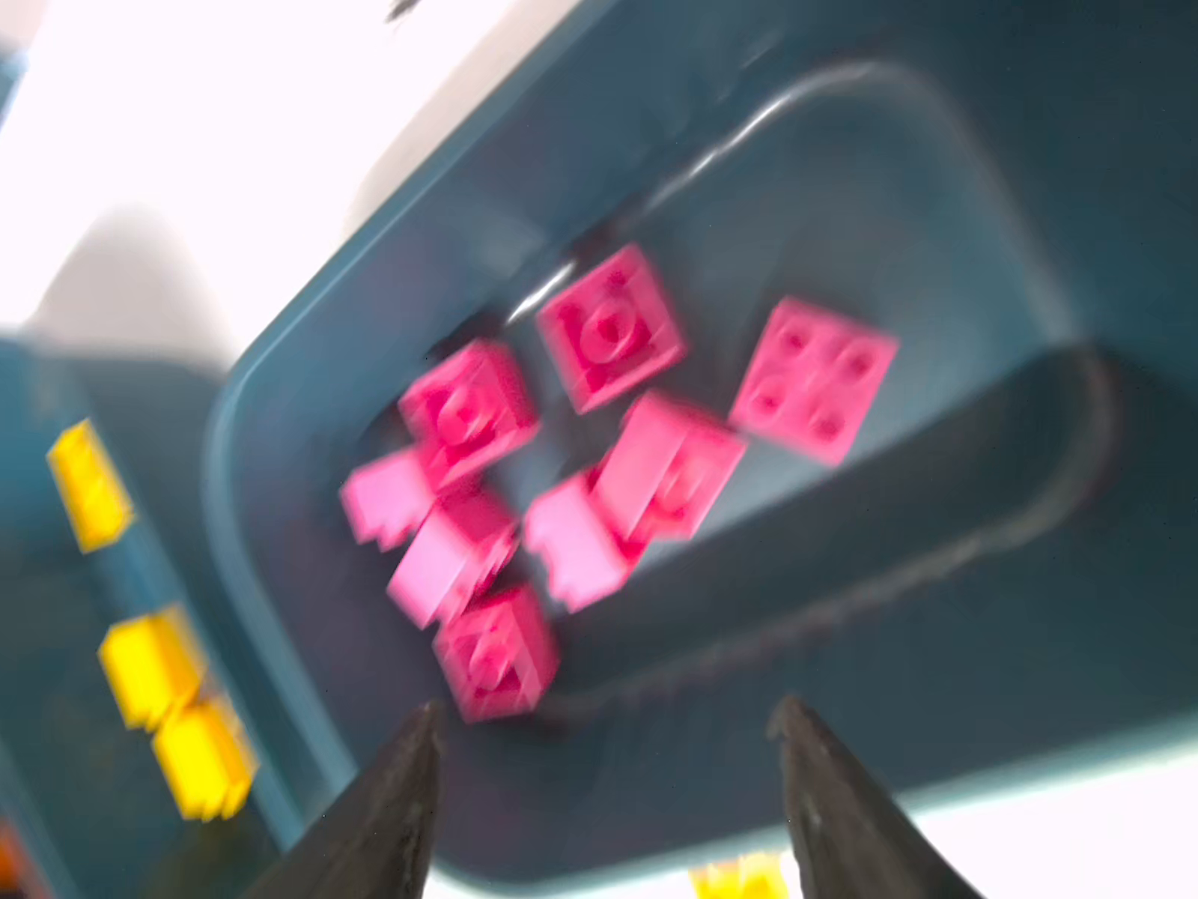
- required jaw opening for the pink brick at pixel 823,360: 33 millimetres
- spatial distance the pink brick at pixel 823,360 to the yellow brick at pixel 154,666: 307 millimetres
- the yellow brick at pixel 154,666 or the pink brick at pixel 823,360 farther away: the yellow brick
